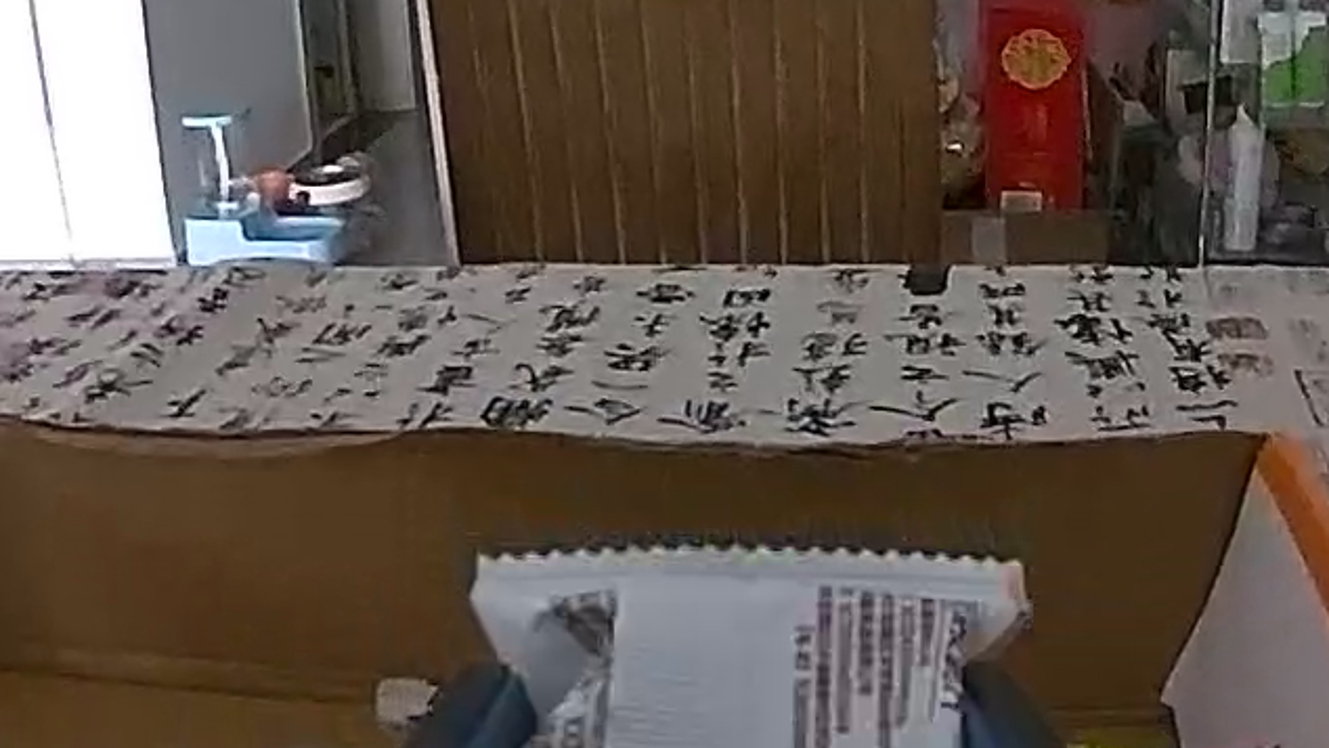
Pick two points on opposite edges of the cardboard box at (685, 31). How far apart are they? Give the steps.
Physical span ≈ 37.5 cm
Edges: (425, 36), (934, 28)
Apparent span = √((934 - 425)² + (36 - 28)²) = 509 px
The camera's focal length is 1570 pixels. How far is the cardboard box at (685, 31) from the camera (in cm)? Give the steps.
Depth = focal length × physical span / apparent span = 1570 × 37.5 / 509 = 115.7 cm
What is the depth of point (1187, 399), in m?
0.489
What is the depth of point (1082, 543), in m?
0.308
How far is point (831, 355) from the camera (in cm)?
53.3
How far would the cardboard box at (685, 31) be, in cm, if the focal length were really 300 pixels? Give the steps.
Depth = focal length × physical span / apparent span = 300 × 37.5 / 509 = 22.1 cm
